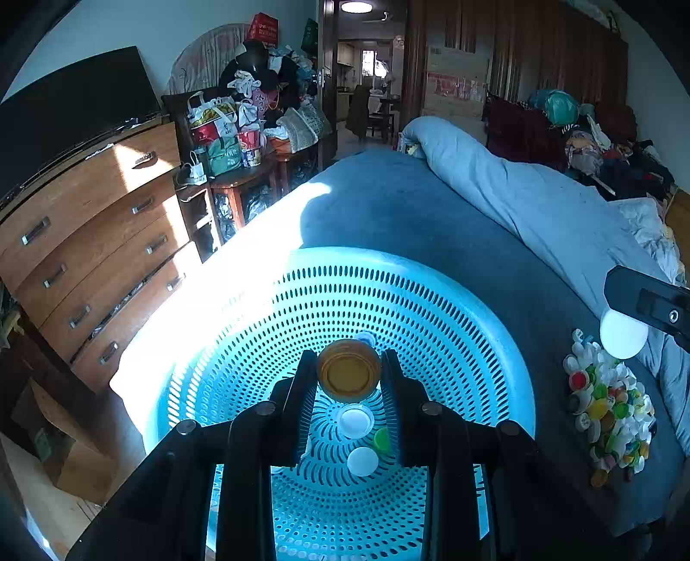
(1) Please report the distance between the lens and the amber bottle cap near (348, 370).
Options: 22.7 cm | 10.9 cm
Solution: 10.9 cm
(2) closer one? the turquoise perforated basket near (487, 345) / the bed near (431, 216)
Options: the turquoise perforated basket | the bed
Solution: the turquoise perforated basket
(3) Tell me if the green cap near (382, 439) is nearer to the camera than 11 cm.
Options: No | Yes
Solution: No
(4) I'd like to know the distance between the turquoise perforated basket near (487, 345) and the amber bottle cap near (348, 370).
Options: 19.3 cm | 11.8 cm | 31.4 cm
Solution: 19.3 cm
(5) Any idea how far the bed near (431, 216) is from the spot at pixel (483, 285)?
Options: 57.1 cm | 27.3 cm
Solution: 27.3 cm
